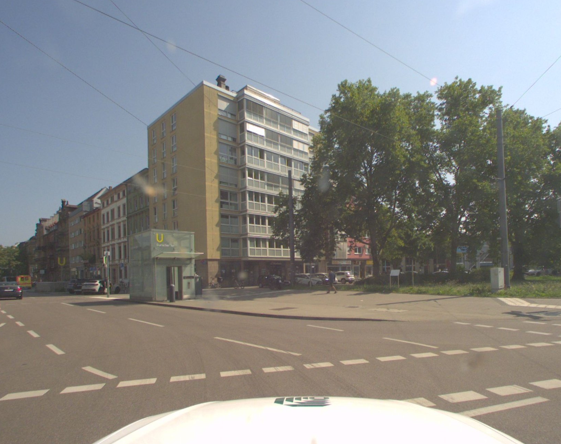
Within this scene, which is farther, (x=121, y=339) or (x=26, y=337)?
(x=26, y=337)

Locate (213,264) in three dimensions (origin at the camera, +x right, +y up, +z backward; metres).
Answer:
(-7.44, -4.74, -37.44)

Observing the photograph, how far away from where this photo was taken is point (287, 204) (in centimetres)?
3581

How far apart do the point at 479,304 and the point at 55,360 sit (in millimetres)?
14494

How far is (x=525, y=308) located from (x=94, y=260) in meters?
72.7

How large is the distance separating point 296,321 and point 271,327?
1.53 metres

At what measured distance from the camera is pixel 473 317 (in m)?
10.3

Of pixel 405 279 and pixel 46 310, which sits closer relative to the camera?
pixel 46 310

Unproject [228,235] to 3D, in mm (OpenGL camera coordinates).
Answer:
(-5984, -1612, -39239)

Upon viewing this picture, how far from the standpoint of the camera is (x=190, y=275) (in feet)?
70.4

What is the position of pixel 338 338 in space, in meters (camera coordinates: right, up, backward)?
(1.31, -2.58, -7.19)

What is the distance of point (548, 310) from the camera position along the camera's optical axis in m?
11.4

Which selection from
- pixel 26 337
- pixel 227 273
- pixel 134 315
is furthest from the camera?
pixel 227 273

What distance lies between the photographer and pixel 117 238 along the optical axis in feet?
193

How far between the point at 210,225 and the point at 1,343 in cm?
3020

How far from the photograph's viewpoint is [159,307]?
52.3ft

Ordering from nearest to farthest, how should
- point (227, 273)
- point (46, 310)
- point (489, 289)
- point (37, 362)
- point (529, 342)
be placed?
point (37, 362) → point (529, 342) → point (46, 310) → point (489, 289) → point (227, 273)

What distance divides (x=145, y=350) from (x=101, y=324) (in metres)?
5.19

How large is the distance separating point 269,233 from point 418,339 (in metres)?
35.3

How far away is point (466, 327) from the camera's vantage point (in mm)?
8304

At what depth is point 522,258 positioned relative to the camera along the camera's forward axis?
118 feet

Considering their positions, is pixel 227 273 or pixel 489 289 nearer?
pixel 489 289

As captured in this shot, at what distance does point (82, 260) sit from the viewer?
70431 mm
